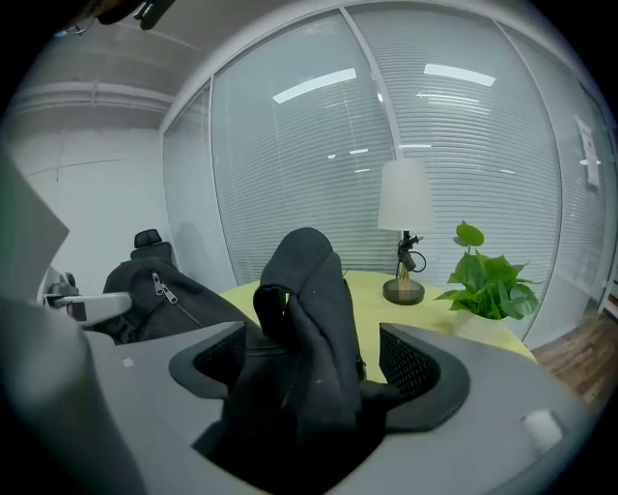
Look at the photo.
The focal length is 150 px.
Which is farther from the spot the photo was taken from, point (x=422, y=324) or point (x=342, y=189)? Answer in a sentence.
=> Given point (x=422, y=324) and point (x=342, y=189), the farther one from the lens is point (x=342, y=189).
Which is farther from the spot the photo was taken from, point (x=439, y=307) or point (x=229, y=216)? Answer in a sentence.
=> Given point (x=439, y=307) and point (x=229, y=216), the farther one from the lens is point (x=229, y=216).
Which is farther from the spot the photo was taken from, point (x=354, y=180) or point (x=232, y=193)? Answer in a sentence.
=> Given point (x=354, y=180) and point (x=232, y=193), the farther one from the lens is point (x=232, y=193).
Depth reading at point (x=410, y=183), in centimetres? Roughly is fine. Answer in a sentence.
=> The distance from the camera to point (x=410, y=183) is 30cm.
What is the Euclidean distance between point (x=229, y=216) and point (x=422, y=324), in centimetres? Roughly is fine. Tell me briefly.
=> Straight-line distance, point (x=229, y=216) to point (x=422, y=324): 112cm.
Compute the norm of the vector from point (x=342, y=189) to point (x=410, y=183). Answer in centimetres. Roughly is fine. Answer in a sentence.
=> The real-world distance between point (x=342, y=189) and point (x=410, y=183) is approximately 36cm.
